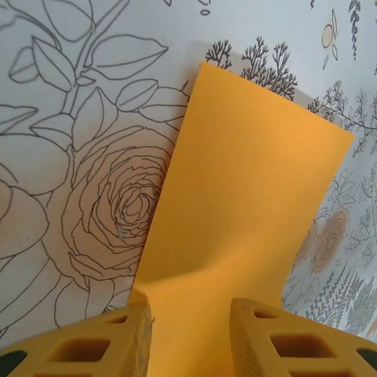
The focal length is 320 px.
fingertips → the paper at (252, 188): 44 millimeters.
